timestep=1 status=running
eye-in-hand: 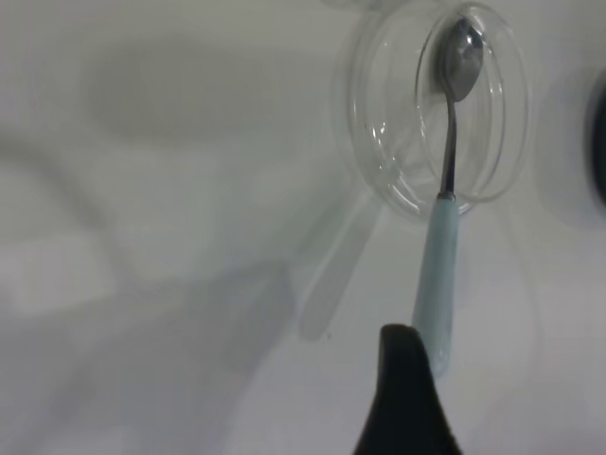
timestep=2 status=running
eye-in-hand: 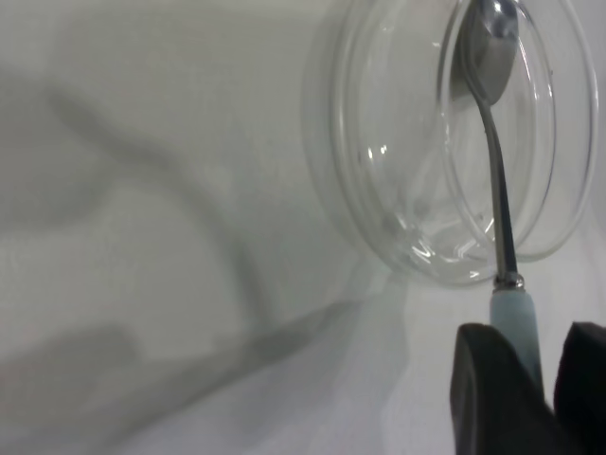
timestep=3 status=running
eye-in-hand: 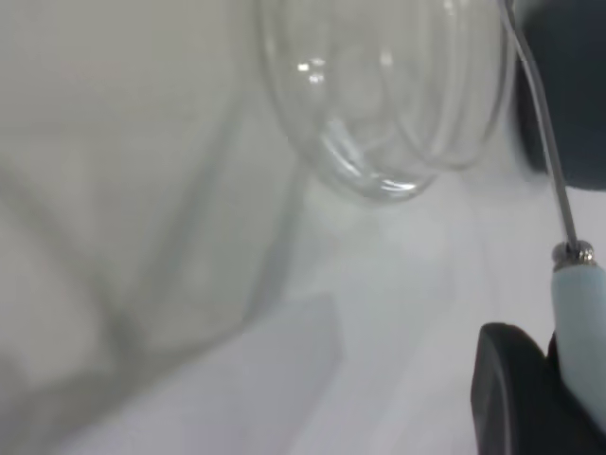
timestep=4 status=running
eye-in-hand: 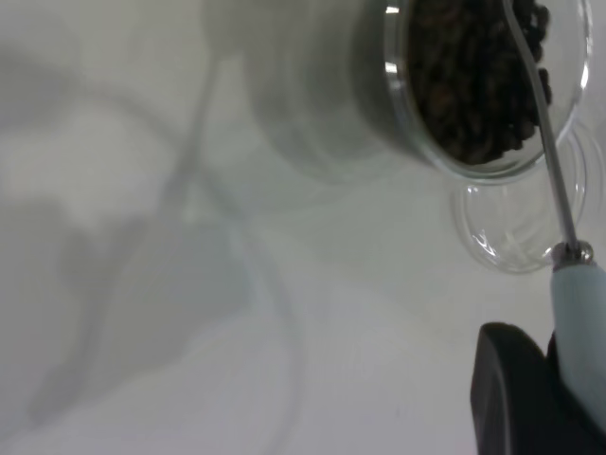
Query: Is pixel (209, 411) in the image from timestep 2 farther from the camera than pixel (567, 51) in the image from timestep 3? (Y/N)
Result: N
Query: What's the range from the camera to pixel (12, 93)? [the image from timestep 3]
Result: 9.0 centimetres
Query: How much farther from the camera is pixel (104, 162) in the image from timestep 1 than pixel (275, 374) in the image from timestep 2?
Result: 2.4 centimetres
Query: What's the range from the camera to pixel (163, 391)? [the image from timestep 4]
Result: 23.7 centimetres
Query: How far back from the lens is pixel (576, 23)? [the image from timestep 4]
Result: 32.7 centimetres
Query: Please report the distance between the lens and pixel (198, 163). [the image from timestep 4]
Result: 23.4 centimetres
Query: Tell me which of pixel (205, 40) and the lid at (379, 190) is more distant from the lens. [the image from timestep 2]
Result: the lid at (379, 190)
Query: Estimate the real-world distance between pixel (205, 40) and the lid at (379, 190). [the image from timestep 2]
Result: 5.9 centimetres
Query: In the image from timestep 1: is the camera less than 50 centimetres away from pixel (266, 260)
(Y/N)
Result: Y
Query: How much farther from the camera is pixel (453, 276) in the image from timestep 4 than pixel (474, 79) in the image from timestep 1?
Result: 4.7 centimetres
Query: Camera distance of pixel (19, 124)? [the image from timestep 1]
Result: 14.5 centimetres
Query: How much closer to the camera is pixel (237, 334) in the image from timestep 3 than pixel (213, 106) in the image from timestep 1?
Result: 4.9 centimetres
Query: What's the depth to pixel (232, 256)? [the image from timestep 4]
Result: 24.5 centimetres
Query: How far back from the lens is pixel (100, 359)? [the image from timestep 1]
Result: 16.0 centimetres
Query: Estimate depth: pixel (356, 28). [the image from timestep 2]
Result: 14.7 centimetres
